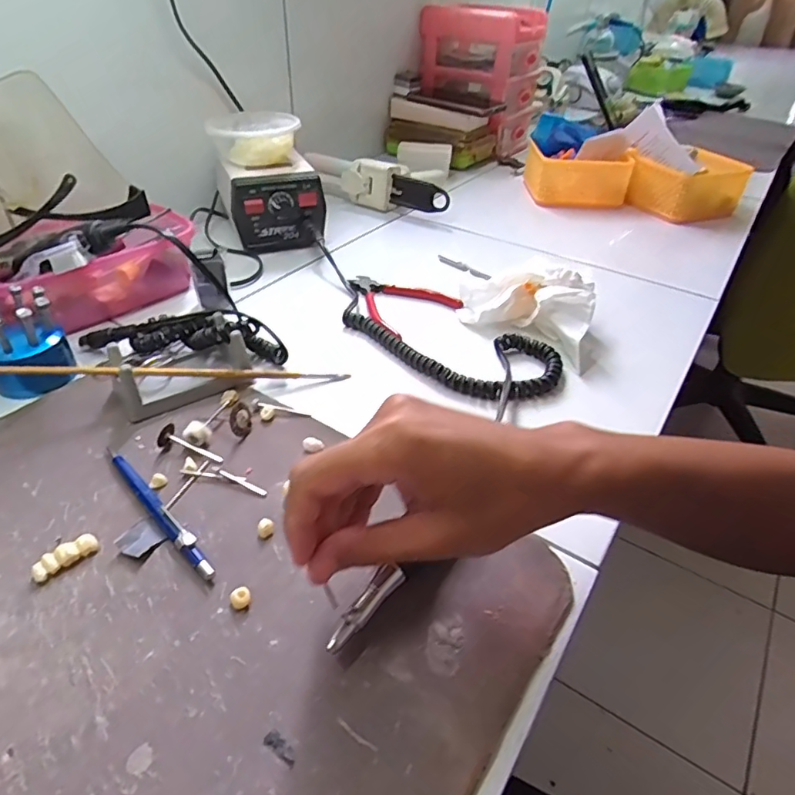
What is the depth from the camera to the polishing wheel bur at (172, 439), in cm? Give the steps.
Edges: (164, 426), (220, 464)
Actual size parallel to the image plane ≈ 4.6 cm
Size in pixels = √((220 - 164)² + (464 - 426)²) = 68 px
Focal length ≈ 550 px
Distance from the camera = focal length × actual size / size in pixels = 550 × 4.6 / 68 = 37.2 cm
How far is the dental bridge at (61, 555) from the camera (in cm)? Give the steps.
Edges: (31, 576), (97, 538)
Actual size parallel to the image plane ≈ 4.2 cm
Size in pixels = √((97 - 31)² + (576 - 538)²) = 76 px
Distance from the camera = focal length × actual size / size in pixels = 550 × 4.2 / 76 = 30.4 cm
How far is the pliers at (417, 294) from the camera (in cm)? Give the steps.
Edges: (348, 281), (463, 305)
Actual size parallel to the image plane ≈ 11.7 cm
Size in pixels = √((463 - 348)² + (305 - 281)²) = 117 px
Distance from the camera = focal length × actual size / size in pixels = 550 × 11.7 / 117 = 55.0 cm
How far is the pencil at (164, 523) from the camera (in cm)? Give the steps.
Edges: (110, 456), (214, 576)
Actual size parallel to the image plane ≈ 9.8 cm
Size in pixels = √((214 - 110)² + (576 - 456)²) = 159 px
Distance from the camera = focal length × actual size / size in pixels = 550 × 9.8 / 159 = 33.9 cm
